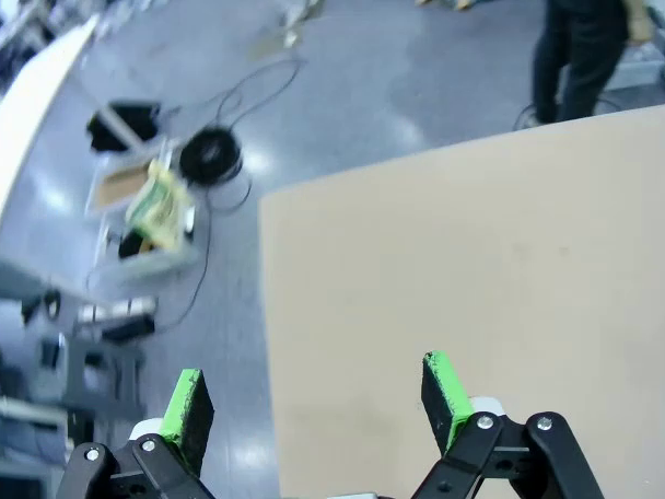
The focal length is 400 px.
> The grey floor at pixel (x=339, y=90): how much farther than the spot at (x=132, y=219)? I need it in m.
0.44
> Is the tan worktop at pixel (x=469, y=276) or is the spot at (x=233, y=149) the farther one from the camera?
spot at (x=233, y=149)
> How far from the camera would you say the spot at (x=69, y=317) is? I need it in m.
1.95
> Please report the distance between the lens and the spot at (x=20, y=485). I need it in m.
1.33
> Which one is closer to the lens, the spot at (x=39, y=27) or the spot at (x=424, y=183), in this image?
spot at (x=424, y=183)
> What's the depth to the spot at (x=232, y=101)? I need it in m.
2.22
